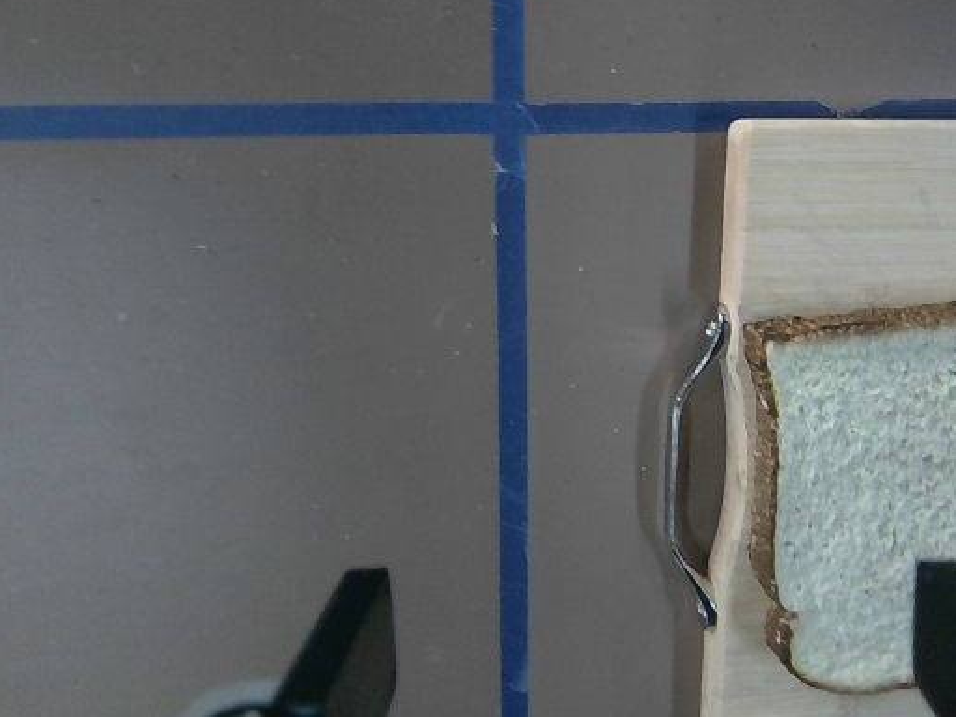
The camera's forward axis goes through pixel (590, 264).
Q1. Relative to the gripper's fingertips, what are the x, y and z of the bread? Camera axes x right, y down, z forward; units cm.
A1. (9.4, -0.8, 12.9)

